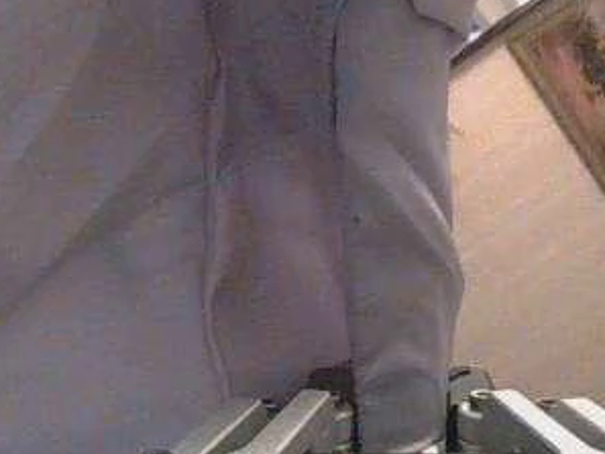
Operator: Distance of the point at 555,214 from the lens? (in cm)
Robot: ~347.7 cm.
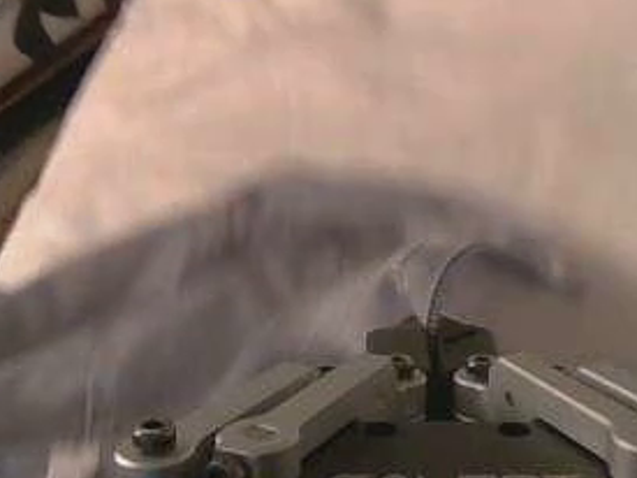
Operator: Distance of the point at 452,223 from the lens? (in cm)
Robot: ~45.4 cm.
